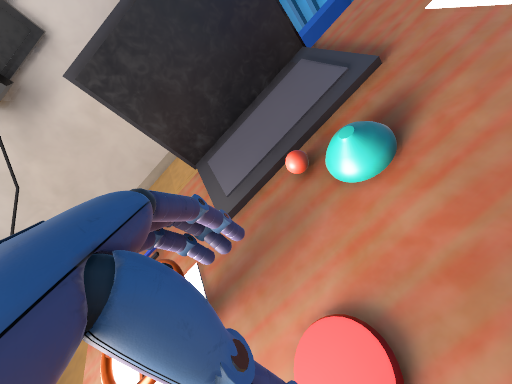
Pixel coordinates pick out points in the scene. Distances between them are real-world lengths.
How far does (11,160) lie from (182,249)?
10.310ft

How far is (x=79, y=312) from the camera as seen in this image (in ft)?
0.214

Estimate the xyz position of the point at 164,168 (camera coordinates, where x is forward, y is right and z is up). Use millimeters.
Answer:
(2991, -1074, 276)

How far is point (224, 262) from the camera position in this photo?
48.9cm

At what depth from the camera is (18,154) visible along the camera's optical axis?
2387 millimetres

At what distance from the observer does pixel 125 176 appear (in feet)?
9.416

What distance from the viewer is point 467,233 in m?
0.273

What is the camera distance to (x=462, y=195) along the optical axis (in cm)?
29.3

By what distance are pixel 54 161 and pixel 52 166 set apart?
6.0 centimetres

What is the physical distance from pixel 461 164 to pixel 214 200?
0.445 meters

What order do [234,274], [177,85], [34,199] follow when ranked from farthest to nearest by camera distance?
[34,199] → [177,85] → [234,274]

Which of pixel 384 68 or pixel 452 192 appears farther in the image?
pixel 384 68

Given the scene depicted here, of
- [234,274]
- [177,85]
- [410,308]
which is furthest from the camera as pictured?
[177,85]

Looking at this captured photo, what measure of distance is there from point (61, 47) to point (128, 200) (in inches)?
111.23

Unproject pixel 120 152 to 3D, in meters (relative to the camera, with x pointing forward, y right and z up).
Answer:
(2.720, -1.447, 0.422)

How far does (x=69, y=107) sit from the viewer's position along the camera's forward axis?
2352 mm

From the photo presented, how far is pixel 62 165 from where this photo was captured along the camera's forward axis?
8.443 feet

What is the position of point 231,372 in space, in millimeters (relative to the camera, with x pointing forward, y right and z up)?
(87, -8, -62)

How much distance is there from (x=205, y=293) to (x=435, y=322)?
0.359m

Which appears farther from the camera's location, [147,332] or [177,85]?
[177,85]

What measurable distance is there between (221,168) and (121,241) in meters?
0.543

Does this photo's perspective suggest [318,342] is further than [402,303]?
Yes

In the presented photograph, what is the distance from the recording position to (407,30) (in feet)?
1.596
